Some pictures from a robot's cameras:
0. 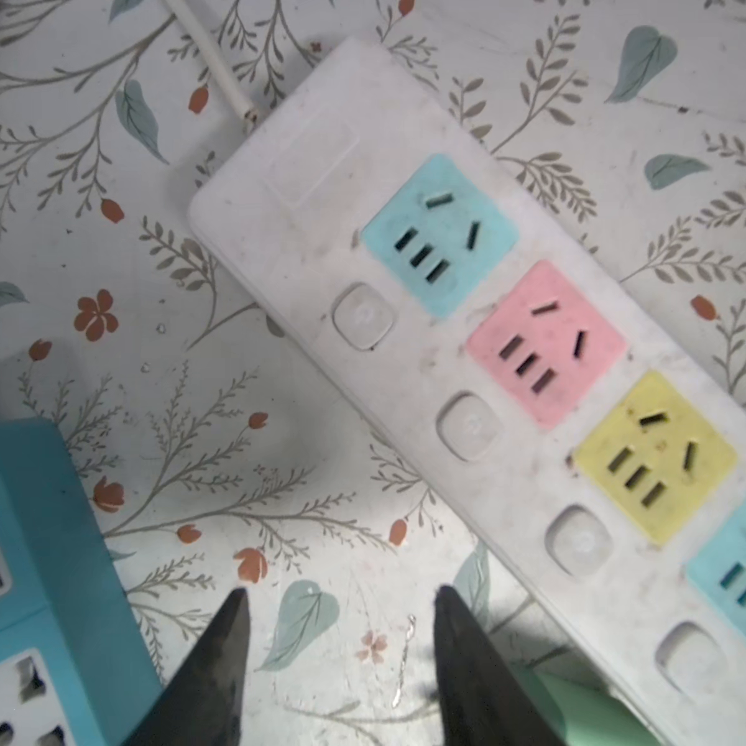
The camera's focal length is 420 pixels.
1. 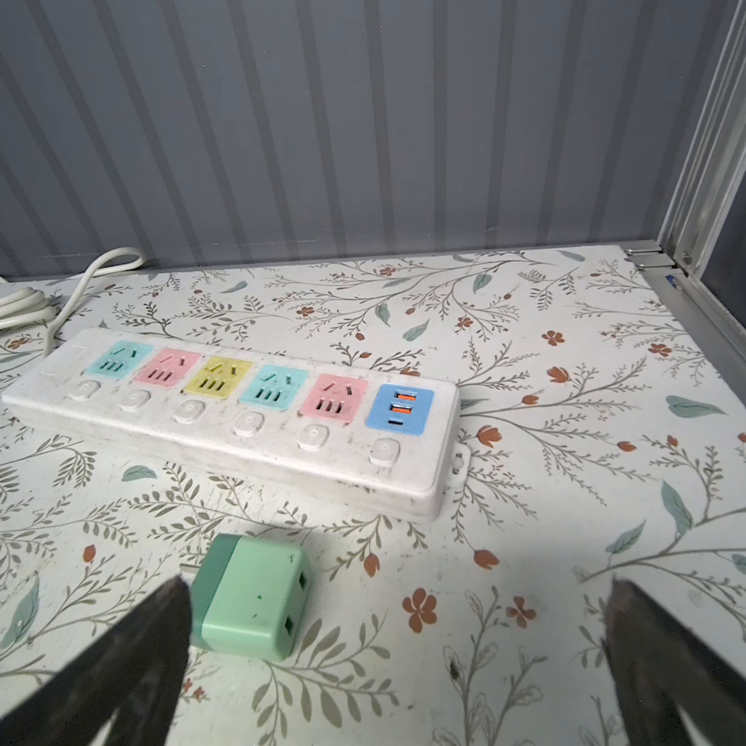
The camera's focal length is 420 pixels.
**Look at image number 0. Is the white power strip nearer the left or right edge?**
right

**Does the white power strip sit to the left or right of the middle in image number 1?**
left

